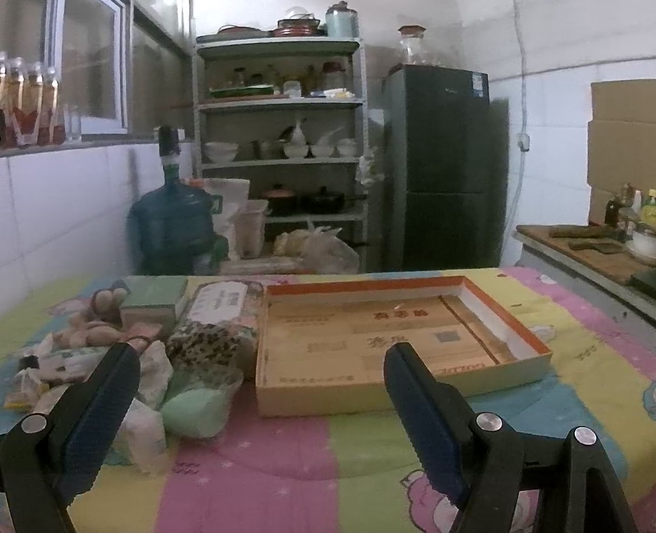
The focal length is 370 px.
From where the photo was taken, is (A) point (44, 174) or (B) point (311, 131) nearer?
(A) point (44, 174)

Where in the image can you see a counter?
[624, 262]

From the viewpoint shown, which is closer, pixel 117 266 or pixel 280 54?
pixel 117 266

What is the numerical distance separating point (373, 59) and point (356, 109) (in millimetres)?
451

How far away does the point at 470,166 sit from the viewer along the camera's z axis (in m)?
2.011

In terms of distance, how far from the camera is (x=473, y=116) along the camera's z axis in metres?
1.892

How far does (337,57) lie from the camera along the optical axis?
2.173 metres

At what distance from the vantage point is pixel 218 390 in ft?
0.883

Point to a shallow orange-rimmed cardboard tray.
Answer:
[384, 341]

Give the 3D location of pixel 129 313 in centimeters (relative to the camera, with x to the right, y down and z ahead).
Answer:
(-21.1, 5.3, 35.0)

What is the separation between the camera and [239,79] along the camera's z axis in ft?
6.947

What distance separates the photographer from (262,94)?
1.944 metres

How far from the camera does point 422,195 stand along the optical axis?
2028mm

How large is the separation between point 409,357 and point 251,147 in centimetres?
222.9

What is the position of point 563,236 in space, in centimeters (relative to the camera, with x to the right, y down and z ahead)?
(87.7, -9.3, 114.4)

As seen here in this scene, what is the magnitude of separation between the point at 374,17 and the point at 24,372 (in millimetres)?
2722

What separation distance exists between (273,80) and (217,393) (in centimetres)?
232.7

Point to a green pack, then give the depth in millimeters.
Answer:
[195,409], 254 millimeters

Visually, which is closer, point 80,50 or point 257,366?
point 257,366

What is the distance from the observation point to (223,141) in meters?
2.212
